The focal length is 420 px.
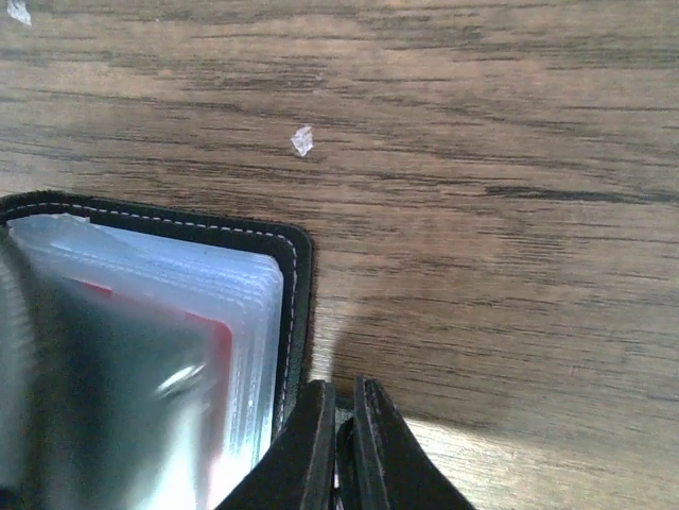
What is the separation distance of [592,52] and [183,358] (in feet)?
0.321

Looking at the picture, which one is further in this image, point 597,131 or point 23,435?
point 23,435

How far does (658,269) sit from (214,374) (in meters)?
0.090

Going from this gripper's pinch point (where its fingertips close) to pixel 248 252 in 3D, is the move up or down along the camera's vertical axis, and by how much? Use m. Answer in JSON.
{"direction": "up", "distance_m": 0.035}

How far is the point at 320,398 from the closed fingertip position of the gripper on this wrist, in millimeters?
16

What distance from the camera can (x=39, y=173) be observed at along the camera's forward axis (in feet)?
0.351

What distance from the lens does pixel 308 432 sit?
0.068m

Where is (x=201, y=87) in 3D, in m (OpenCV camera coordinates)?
(-0.030, -0.037, 0.091)

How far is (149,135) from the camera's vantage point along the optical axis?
0.316 feet

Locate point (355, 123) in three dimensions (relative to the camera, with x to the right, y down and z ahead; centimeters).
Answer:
(0.4, -2.7, 8.4)

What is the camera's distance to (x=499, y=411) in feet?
0.301

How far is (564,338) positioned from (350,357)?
0.046 meters

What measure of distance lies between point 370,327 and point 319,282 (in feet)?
0.051

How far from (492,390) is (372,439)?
0.038m

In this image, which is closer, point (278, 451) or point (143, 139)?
point (278, 451)

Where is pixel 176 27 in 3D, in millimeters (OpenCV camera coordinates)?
(-35, -49, 89)

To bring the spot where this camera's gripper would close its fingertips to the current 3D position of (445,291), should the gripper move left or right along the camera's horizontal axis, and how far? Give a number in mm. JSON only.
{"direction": "right", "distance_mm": 21}

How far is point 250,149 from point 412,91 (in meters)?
0.036

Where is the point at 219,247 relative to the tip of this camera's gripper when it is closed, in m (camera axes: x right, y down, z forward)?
(-0.029, -0.036, 0.001)

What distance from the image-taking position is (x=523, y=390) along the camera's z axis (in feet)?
0.292

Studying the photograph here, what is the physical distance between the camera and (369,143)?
3.33 inches

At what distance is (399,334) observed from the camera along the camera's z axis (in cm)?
9.3

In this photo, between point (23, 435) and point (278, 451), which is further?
point (23, 435)

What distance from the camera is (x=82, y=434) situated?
9.4 centimetres

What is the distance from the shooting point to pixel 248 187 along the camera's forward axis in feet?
0.307
